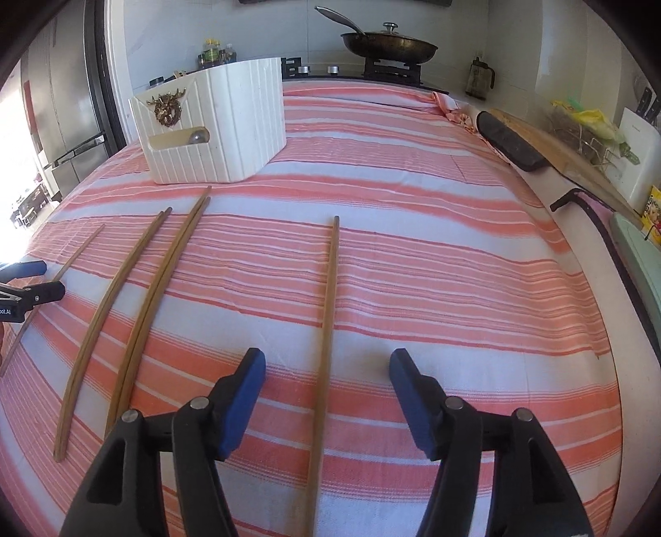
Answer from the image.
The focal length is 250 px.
closer: the surface at (438,235) or the surface at (411,310):
The surface at (411,310)
depth at the surface at (315,312):
0.140 meters
the surface at (373,258) z distance from camera:
0.165 meters
the surface at (286,255) depth:
0.167 meters
